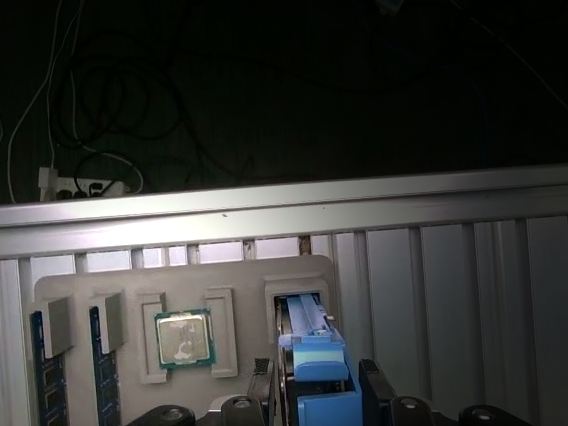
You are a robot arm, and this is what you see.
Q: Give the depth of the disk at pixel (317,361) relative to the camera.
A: About 5.1 inches
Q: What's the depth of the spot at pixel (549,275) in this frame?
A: About 11.1 inches
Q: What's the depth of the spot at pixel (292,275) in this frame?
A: About 10.7 inches
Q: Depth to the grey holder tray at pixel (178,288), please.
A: About 10.8 inches
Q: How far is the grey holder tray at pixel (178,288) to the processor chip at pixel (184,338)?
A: About 1.3 inches
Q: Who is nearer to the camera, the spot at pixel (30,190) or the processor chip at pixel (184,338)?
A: The processor chip at pixel (184,338)
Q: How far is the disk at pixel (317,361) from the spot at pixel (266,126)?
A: About 40.6 inches
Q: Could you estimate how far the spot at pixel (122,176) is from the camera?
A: About 43.9 inches
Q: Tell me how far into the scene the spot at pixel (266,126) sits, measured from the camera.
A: About 44.0 inches
